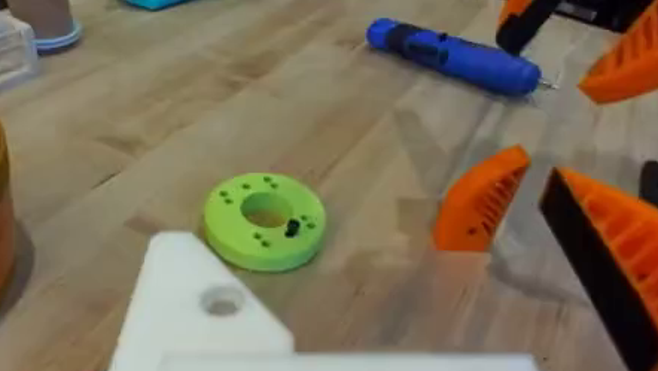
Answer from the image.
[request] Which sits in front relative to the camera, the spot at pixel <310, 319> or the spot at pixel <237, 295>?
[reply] spot at pixel <237, 295>
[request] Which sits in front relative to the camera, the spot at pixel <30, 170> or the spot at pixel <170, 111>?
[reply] spot at pixel <30, 170>
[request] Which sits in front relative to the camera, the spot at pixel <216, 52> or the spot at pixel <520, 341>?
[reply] spot at pixel <520, 341>
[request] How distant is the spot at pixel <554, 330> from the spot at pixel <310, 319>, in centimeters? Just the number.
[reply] 16.4
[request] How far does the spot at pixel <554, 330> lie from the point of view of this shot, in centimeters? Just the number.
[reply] 37.6
